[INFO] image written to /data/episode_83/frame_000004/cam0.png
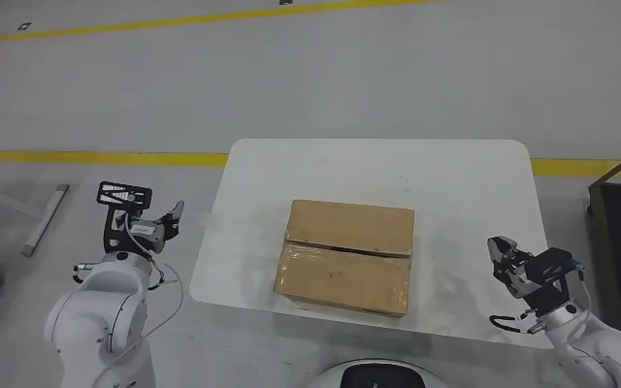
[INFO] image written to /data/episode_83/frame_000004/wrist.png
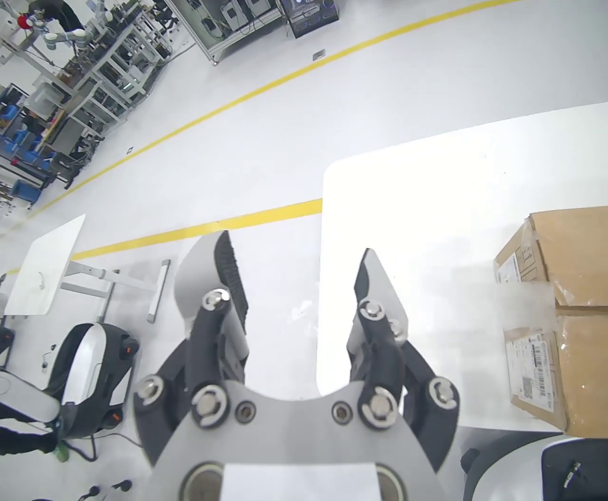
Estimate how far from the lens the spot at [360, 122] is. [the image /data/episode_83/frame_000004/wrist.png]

1.46 m

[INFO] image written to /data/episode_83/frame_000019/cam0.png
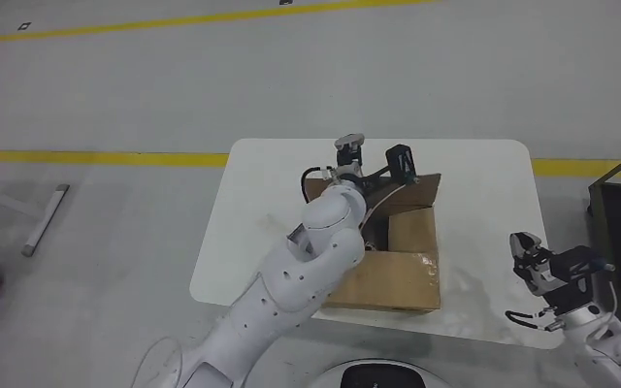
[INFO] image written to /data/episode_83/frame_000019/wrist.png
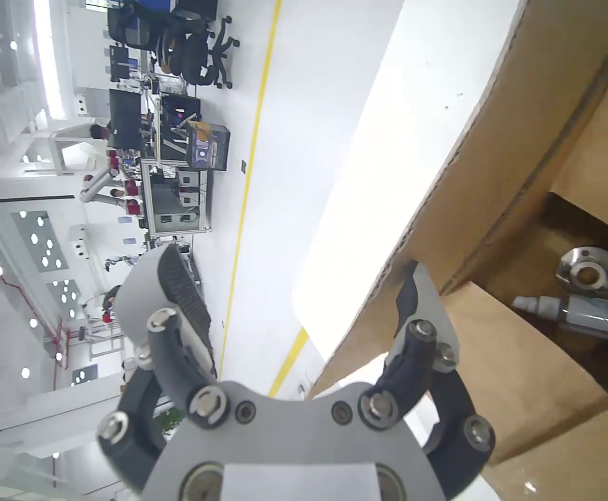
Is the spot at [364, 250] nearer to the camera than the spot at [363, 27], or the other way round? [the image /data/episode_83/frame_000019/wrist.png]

the spot at [364, 250]

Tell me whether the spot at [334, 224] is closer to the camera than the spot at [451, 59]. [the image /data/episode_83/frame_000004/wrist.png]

yes

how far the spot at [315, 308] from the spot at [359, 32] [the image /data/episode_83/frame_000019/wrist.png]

1.35 m

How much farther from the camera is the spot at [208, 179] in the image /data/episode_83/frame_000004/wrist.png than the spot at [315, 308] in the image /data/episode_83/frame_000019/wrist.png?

1.29 m

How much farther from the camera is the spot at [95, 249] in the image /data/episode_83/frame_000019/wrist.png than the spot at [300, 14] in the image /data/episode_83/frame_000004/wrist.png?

3.14 m

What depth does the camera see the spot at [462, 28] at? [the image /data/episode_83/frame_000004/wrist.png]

1.39 m

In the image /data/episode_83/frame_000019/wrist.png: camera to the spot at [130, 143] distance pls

2.58 m

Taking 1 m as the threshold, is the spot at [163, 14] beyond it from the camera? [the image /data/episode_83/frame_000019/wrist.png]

yes

